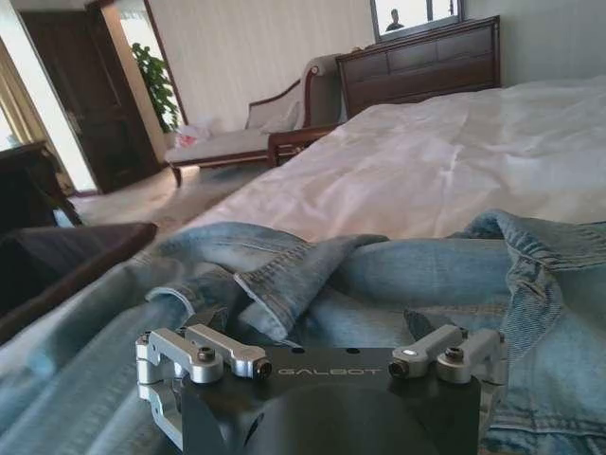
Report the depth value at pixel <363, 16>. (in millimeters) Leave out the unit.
3171
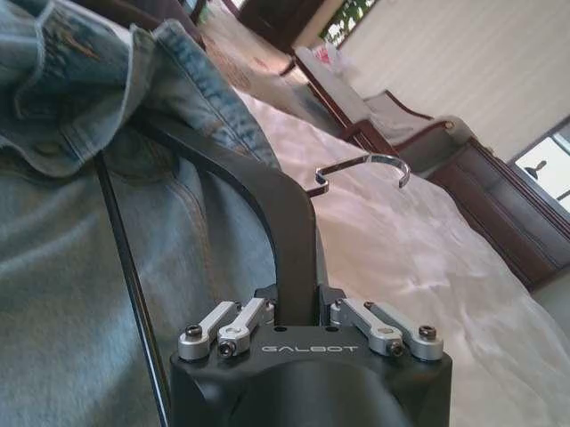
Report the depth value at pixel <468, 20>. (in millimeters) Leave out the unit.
3277
